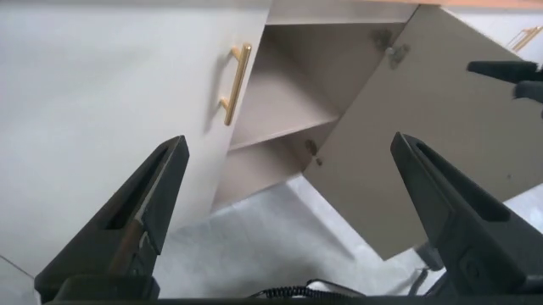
greater camera distance (the spot at pixel (x=530, y=71), the spot at pixel (x=428, y=135)) = spot at pixel (x=428, y=135)
greater camera distance (the spot at pixel (x=379, y=111), the spot at pixel (x=510, y=178)) = spot at pixel (x=379, y=111)
d(the spot at pixel (x=510, y=178), the spot at pixel (x=530, y=71)) (centimeters) = 41
lens-to-spot at pixel (x=397, y=114) distance (centimeters) = 77
the spot at pixel (x=413, y=79) range from camera (centimeters) = 71
camera depth of the spot at pixel (x=383, y=69) (centimeters) = 76
Euclidean the spot at pixel (x=397, y=114)–the spot at pixel (x=383, y=69) (centimeters) = 13
